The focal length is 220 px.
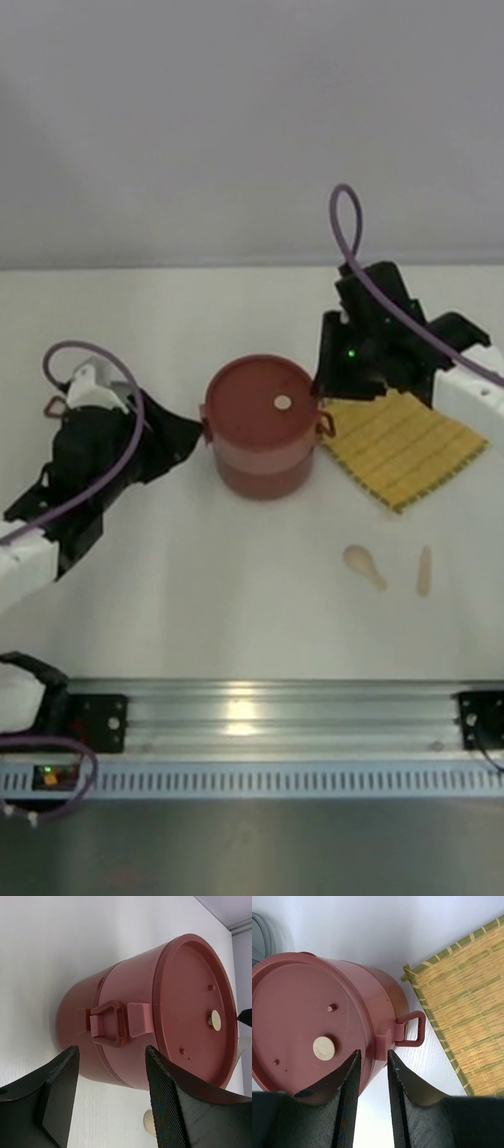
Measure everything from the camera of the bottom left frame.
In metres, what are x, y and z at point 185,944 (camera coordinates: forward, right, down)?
(0.197, 0.052, -0.068)

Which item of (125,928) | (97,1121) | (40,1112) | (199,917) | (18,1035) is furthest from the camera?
(199,917)

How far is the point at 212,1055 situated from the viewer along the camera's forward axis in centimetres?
22.3

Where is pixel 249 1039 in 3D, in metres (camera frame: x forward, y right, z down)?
(0.744, 0.400, 0.056)

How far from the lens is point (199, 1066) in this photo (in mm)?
202

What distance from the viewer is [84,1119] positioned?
0.290 m

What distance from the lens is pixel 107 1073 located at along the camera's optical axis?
20.9cm

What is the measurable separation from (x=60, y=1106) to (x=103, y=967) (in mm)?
275

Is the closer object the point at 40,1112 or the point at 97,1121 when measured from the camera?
the point at 40,1112

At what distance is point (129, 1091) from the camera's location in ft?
1.166

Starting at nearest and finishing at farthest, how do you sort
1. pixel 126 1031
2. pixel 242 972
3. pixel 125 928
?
pixel 126 1031
pixel 125 928
pixel 242 972

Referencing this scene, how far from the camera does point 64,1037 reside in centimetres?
25.1

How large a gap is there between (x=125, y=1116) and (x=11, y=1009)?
0.232 m

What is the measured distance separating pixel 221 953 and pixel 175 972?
1.997ft

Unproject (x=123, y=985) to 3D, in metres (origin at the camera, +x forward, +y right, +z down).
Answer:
(0.181, -0.002, -0.030)

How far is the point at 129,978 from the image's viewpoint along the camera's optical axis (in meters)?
0.179

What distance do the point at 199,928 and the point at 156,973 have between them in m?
0.532

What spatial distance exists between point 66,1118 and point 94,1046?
0.307ft

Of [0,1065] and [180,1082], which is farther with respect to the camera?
[0,1065]

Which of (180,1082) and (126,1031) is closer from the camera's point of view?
(180,1082)

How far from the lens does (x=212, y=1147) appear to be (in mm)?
57

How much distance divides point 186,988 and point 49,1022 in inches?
6.62

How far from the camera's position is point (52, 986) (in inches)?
10.99
